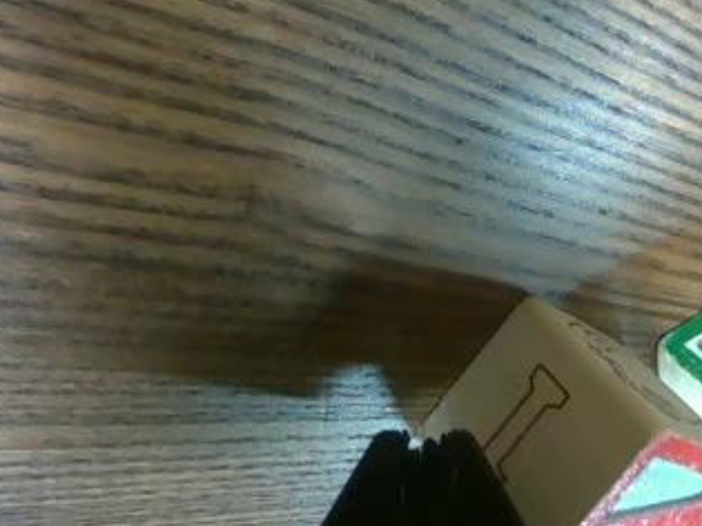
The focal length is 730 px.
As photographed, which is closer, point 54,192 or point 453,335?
point 54,192

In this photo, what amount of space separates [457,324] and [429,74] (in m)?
0.038

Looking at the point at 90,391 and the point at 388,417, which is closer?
the point at 90,391

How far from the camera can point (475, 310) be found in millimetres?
104

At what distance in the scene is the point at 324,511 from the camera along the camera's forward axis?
0.115 m

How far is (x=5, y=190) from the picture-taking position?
2.89 inches

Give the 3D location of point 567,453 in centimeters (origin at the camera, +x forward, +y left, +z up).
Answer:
(9.1, -2.8, -2.4)

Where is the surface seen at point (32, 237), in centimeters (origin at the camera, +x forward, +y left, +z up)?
(7.7, 3.2, 0.3)

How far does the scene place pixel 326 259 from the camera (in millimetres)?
91

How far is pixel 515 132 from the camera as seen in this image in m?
0.090

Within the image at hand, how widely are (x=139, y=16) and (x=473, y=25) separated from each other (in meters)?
0.036

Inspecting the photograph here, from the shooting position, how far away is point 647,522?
0.092m

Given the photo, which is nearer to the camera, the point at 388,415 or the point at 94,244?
the point at 94,244

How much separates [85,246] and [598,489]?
0.065m

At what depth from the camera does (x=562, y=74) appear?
8.8cm

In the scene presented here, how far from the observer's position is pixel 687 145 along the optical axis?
0.102 meters

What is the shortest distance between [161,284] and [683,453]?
65 mm

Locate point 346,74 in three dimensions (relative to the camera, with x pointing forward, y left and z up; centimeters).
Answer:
(7.9, 0.0, 2.1)

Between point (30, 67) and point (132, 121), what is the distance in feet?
0.033

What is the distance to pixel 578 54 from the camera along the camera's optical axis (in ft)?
0.288
